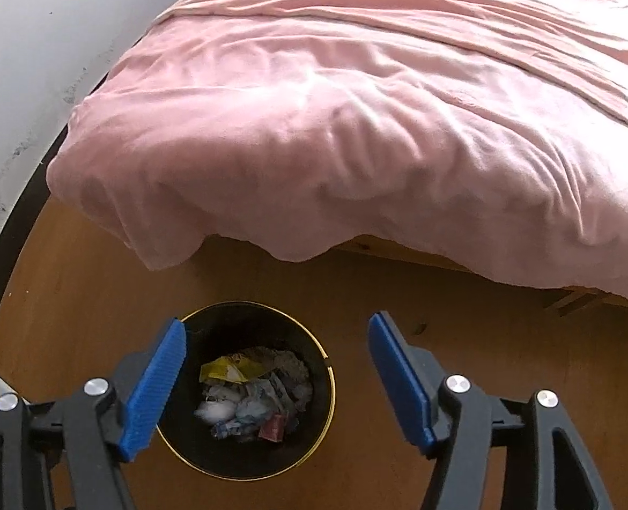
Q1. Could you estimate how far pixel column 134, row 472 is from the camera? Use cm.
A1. ~50.2 centimetres.

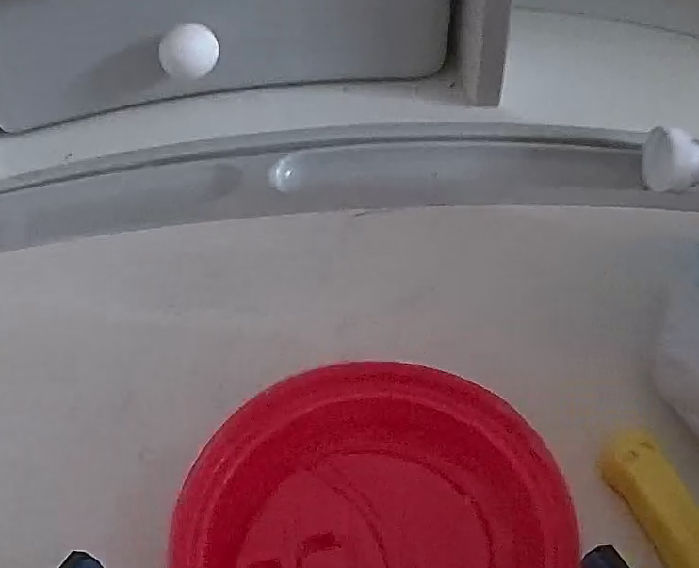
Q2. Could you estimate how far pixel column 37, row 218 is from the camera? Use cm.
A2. ~21.2 centimetres.

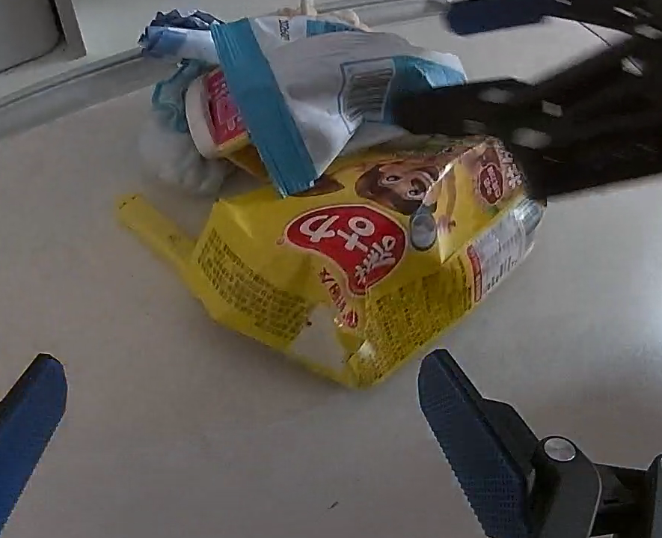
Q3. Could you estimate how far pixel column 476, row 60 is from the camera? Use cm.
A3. ~32.5 centimetres.

